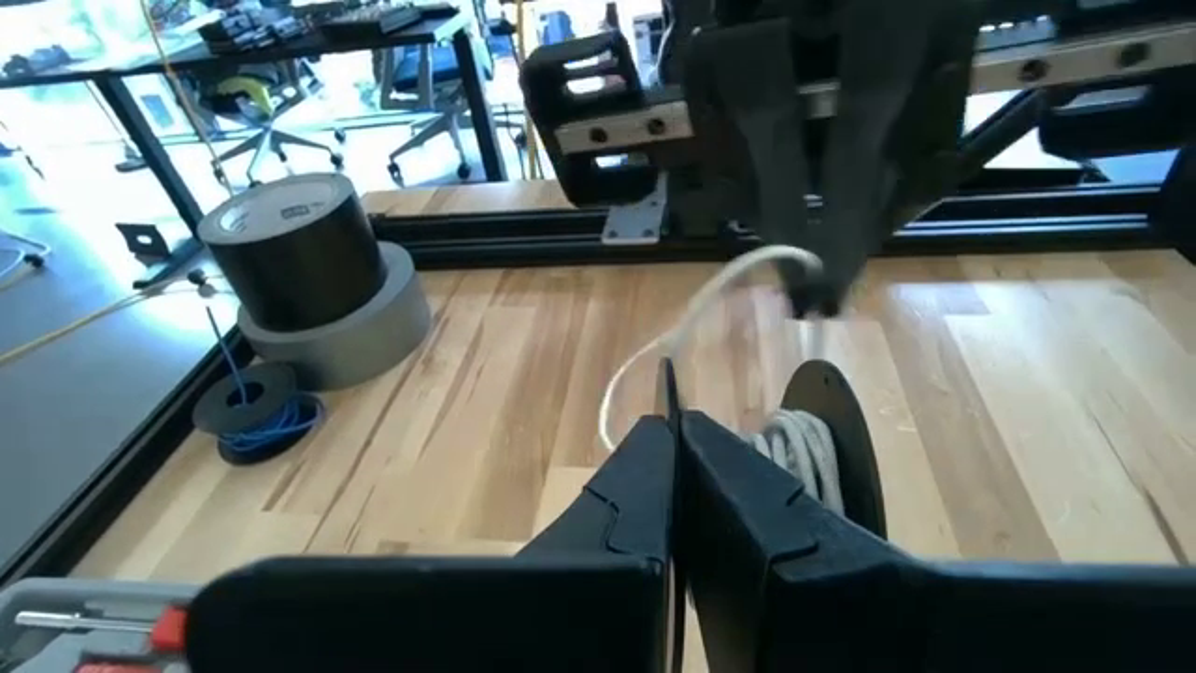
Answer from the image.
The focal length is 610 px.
Question: In a depth visualization where nearer surfaces are drawn brighter, which would appear darker, the dark disc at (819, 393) or the black spool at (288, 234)?
Answer: the black spool

Question: Looking from the camera, on which side of the black spool would you find the dark disc, right or left?
Answer: right

Question: If the camera were focused on the black spool, would switching to the dark disc mean focusing farther away?
Answer: no

Question: After mirroring the image left-to-right, which would appear higher, the dark disc or the black spool?
Answer: the black spool

Question: Reading the image from its top edge downward, does the black spool come after the dark disc?
Answer: no

Question: For someone opposite the camera, to bring the dark disc closer to the black spool, should I say move it to your right or left?
Answer: right

